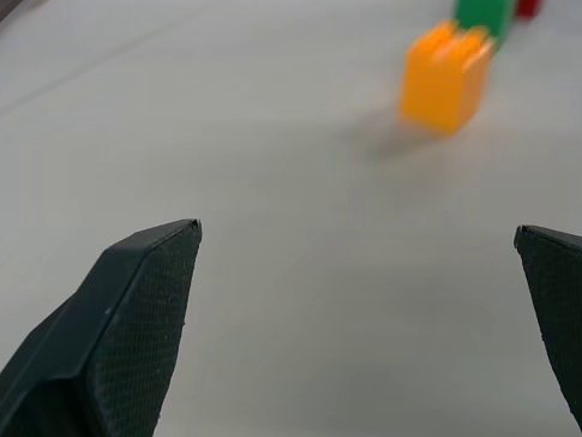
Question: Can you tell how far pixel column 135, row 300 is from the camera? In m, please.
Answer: 0.069 metres

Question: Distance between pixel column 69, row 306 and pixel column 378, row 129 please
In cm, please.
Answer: 18.7 centimetres

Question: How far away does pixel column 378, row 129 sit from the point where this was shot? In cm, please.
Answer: 22.9 centimetres

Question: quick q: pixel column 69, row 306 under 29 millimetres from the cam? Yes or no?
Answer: No

